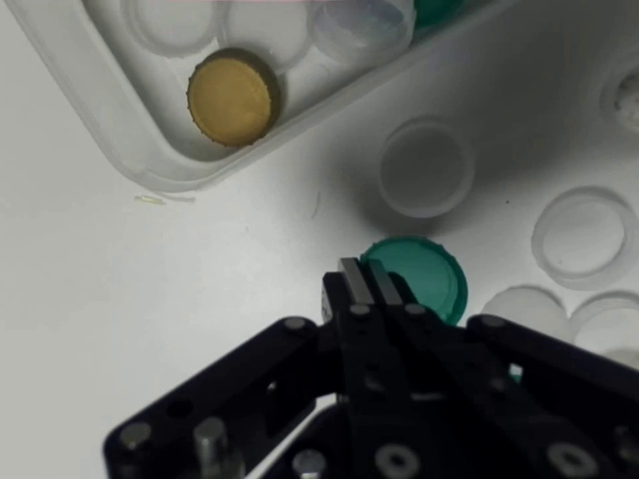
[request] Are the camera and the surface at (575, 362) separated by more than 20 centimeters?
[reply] no
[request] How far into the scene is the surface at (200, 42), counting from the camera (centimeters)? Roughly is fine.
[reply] approx. 19 centimeters
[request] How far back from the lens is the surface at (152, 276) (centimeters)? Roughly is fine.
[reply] approx. 22 centimeters
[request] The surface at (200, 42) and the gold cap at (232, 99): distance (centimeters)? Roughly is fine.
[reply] approx. 3 centimeters
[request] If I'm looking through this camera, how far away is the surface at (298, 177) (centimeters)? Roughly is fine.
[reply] approx. 21 centimeters
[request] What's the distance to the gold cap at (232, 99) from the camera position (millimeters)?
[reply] approx. 183 millimeters
